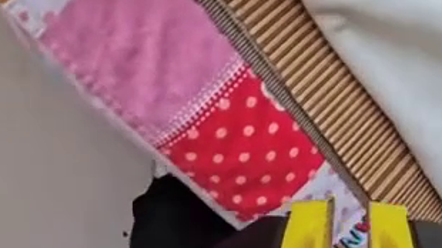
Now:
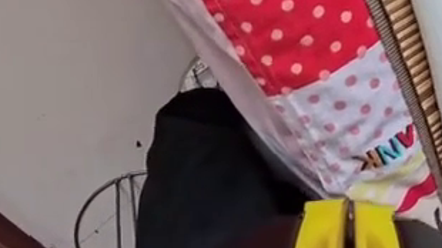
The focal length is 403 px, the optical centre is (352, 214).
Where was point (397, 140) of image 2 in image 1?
[356, 230]
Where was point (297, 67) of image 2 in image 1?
[262, 199]
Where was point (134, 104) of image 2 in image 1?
[115, 203]
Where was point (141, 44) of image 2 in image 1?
[109, 144]
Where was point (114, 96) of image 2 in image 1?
[94, 195]
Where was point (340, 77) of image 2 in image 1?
[299, 198]
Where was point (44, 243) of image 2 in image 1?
out of view
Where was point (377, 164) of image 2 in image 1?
out of view
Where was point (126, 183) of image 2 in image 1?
out of view
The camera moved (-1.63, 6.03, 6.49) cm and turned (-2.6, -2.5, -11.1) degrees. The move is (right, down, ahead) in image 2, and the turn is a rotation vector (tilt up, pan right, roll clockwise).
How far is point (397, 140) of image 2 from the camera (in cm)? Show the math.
In image 1: (356, 230)
Lens distortion: small
With the camera's turn undone = (356, 230) rotated by (2.6, 2.5, 11.1) degrees = (372, 214)
Parallax in y = 214 - 140 = 74 px
Pixels from centre = 214 - 214 = 0 px
Depth = (focal length × move down - pixels from centre × move ahead) / parallax = (403 × 6.03 - 0 × 6.49) / 74 = (2430.09 - 0) / 74 = 2430.09 / 74 = 32.8 cm
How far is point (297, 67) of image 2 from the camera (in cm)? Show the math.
In image 1: (262, 199)
Lens distortion: too large to triangulate
Estimated depth ≈ 26.3 cm
